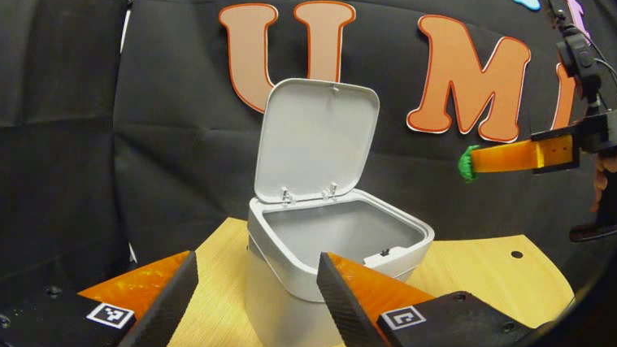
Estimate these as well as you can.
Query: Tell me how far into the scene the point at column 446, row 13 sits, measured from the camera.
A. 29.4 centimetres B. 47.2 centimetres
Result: B
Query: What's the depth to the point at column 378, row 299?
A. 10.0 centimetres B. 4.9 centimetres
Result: A
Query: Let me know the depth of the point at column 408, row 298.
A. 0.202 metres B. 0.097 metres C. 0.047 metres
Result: B
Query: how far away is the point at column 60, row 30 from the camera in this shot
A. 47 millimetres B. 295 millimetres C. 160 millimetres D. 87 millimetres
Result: B
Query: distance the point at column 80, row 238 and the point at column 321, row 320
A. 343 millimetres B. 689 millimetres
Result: B
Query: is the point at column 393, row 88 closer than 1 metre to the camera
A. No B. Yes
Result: B
